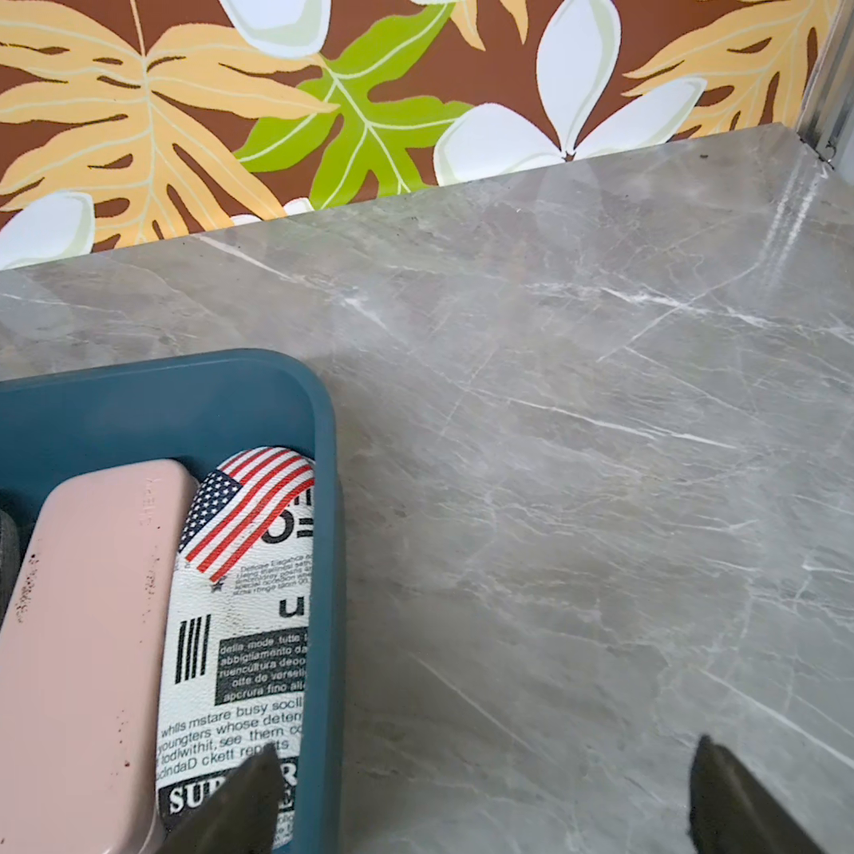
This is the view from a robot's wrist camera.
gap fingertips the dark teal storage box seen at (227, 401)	21.5 cm.
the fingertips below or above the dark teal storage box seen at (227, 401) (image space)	Below.
